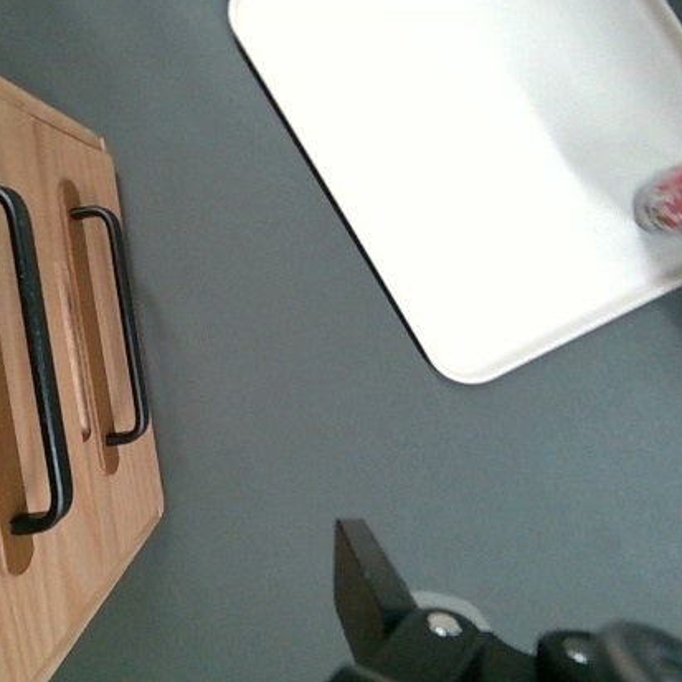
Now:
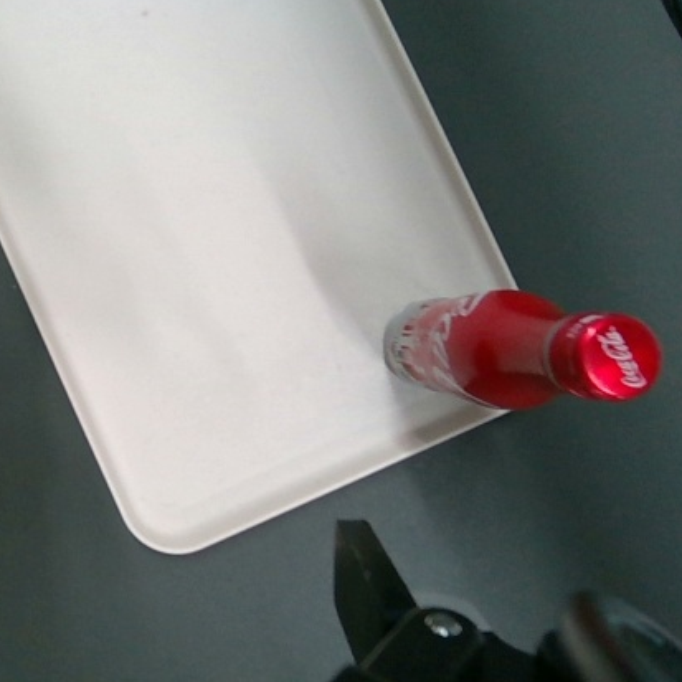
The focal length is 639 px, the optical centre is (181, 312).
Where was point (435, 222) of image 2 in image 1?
[676, 100]
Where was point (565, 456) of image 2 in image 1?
out of view
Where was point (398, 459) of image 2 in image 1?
[654, 297]
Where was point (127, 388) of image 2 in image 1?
[422, 265]
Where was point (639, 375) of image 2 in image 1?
out of view
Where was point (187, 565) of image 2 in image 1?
[481, 392]
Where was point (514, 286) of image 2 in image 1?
out of view
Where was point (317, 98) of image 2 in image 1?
[562, 15]
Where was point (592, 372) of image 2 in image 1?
out of view
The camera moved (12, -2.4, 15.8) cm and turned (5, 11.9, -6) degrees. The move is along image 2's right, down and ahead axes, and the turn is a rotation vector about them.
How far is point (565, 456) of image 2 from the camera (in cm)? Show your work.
In image 1: out of view, so can't triangulate
Depth by eye ~ 38.9 cm
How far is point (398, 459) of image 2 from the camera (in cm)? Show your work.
In image 1: (654, 297)
Lens distortion: too large to triangulate
Depth by eye ~ 38.9 cm
